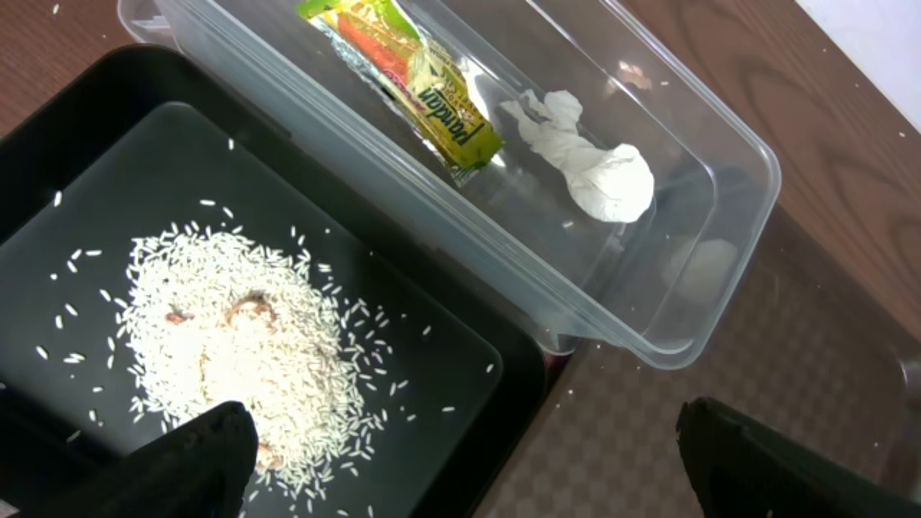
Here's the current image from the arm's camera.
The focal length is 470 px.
[INFO] alignment offset from the gripper axis to the snack wrapper: 3.2 cm left and 4.2 cm up
[INFO] the black tray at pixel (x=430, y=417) lateral offset from jaws: 1.9 cm left
[INFO] the crumpled tissue left or right of hand: Right
